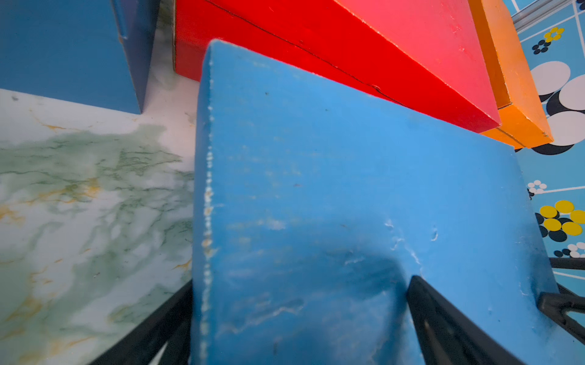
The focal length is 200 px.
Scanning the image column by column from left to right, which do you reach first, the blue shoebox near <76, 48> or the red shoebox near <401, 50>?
The blue shoebox.

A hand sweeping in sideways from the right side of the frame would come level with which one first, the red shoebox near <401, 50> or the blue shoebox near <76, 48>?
The red shoebox.

